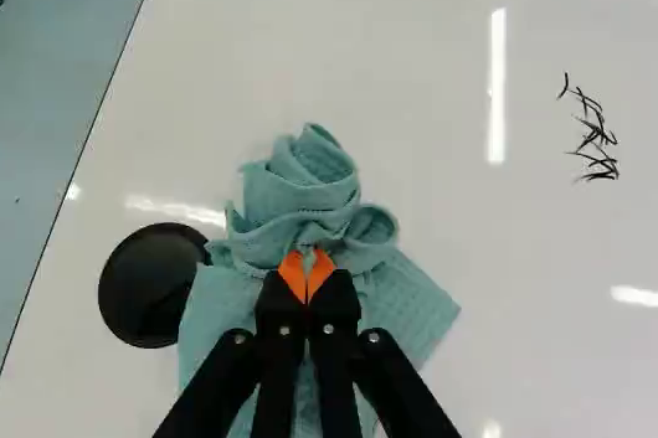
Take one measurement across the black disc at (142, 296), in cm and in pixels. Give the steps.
Actual span ≈ 8.9 cm
Endpoints: (124, 341), (174, 222)
Apparent span = √((174 − 124)² + (341 − 222)²) = 129 px
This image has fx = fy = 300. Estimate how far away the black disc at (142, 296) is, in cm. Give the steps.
Depth = focal length × actual span ÷ apparent span = 300 × 8.9 ÷ 129 = 20.7 cm
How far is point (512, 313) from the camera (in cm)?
20.9
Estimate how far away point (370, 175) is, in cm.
23.8
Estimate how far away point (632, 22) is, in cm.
28.2
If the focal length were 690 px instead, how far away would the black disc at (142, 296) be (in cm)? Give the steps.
Depth = focal length × actual span ÷ apparent span = 690 × 8.9 ÷ 129 = 47.6 cm
